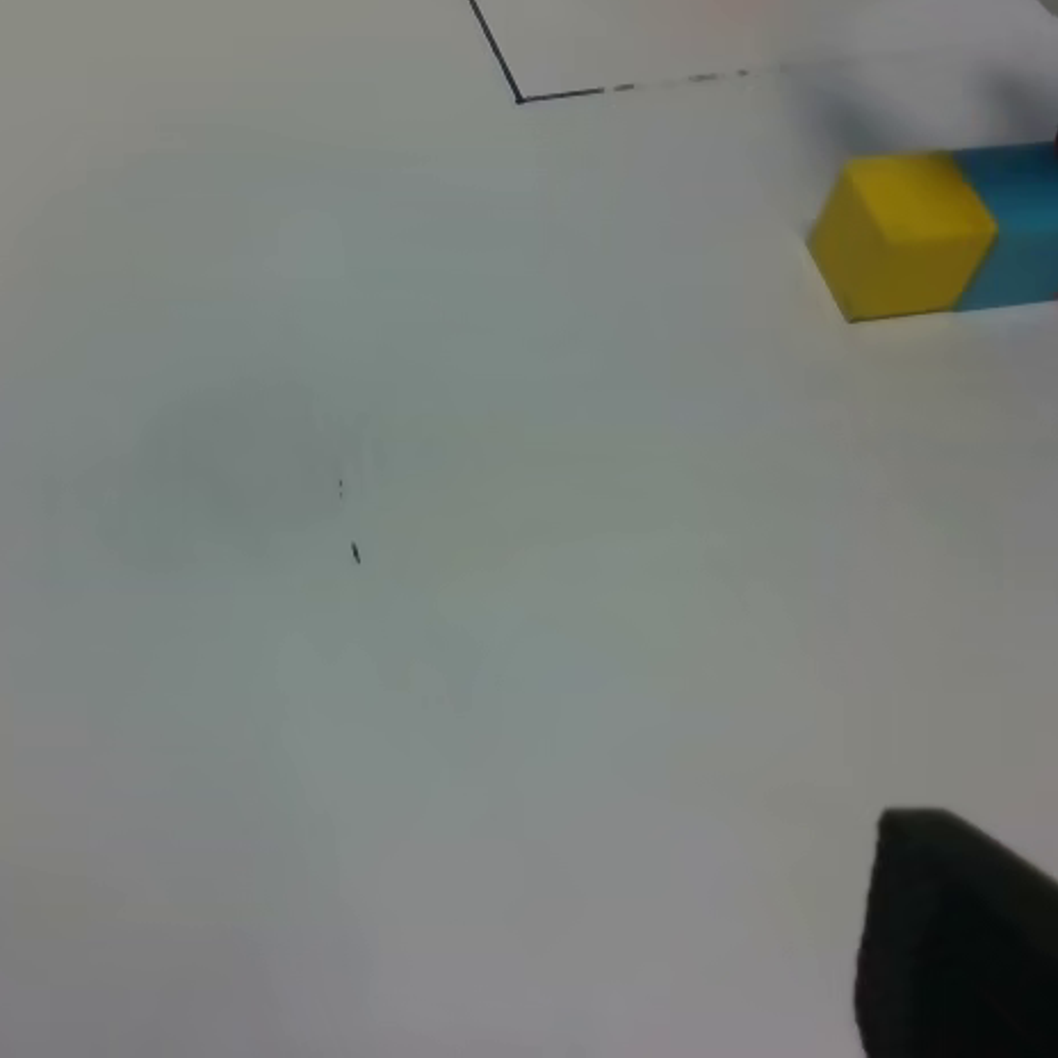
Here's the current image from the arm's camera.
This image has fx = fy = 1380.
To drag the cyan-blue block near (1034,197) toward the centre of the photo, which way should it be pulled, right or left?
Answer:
Left.
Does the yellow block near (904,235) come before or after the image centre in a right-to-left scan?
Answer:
Before.
